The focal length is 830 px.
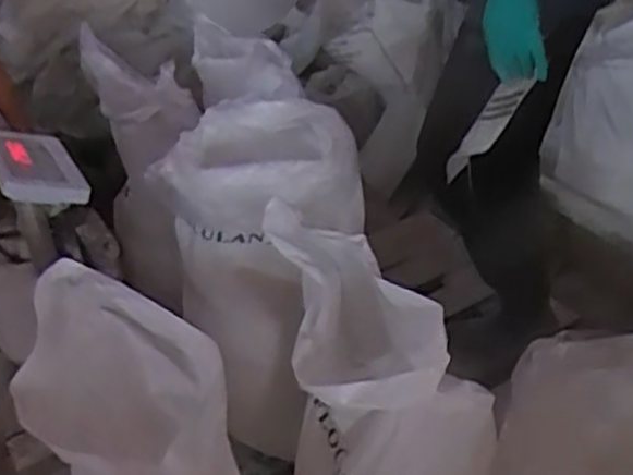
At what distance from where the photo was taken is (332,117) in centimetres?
133.1

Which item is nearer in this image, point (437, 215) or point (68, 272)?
point (68, 272)

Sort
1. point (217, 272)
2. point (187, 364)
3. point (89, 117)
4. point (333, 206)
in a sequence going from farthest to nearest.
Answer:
point (89, 117) > point (217, 272) > point (333, 206) > point (187, 364)

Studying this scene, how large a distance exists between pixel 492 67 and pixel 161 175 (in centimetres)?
68.3

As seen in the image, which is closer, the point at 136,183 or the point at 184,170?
the point at 184,170

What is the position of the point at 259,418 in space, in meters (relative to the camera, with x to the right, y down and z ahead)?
(-0.097, 0.310, 1.422)

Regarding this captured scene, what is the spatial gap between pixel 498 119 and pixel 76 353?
2.825 ft

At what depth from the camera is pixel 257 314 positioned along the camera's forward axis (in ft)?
4.43

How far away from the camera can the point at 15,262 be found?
6.363 ft

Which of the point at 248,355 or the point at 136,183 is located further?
the point at 136,183

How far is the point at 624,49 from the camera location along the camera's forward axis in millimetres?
1738

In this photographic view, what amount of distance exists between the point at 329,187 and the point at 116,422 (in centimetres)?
49.2

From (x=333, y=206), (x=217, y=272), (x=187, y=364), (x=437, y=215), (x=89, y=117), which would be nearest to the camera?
(x=187, y=364)

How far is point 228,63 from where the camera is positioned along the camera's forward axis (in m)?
2.04

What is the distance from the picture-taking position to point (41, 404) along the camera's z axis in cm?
88.0

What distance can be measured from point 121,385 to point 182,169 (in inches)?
18.15

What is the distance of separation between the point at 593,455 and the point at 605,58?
38.39 inches

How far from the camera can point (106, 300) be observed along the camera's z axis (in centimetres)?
101.1

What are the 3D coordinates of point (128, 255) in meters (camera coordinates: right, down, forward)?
(-0.493, 0.047, 2.175)

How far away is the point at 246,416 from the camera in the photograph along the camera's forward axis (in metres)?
1.44

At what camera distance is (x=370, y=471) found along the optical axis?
1037mm

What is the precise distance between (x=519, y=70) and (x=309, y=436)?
0.77 meters

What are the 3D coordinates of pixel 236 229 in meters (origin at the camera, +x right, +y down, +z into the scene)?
(-0.121, -0.012, 1.266)
